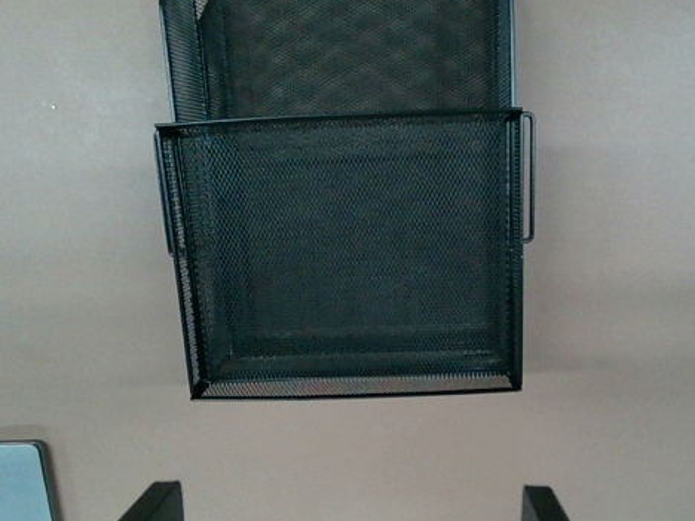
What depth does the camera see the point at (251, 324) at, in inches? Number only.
22.4
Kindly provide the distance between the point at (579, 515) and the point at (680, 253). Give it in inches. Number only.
11.5
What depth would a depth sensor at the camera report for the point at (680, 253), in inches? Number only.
20.6
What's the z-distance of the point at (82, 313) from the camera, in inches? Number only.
23.5
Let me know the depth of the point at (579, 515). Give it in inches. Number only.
22.7
